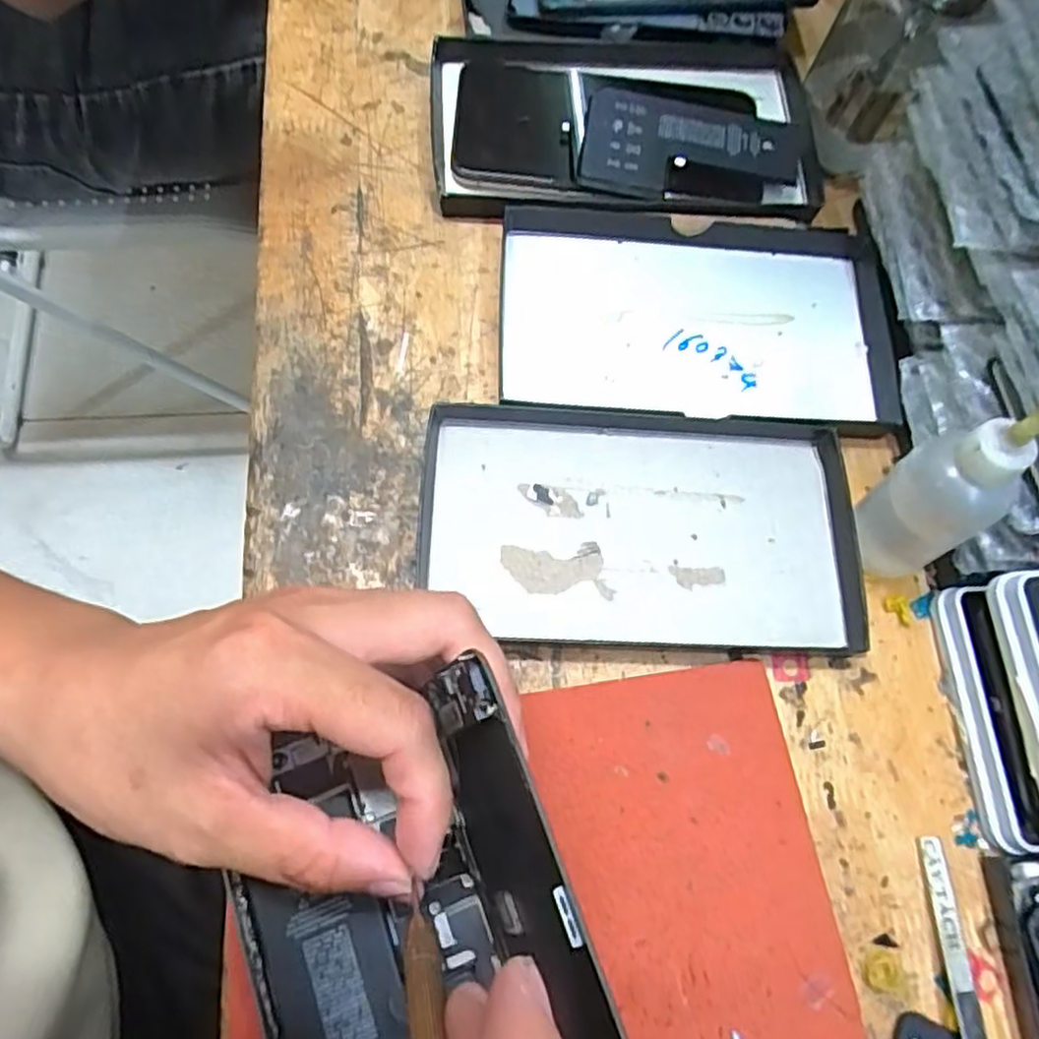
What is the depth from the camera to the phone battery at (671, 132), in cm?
34.0
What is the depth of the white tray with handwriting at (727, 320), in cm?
32.0
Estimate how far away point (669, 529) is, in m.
0.281
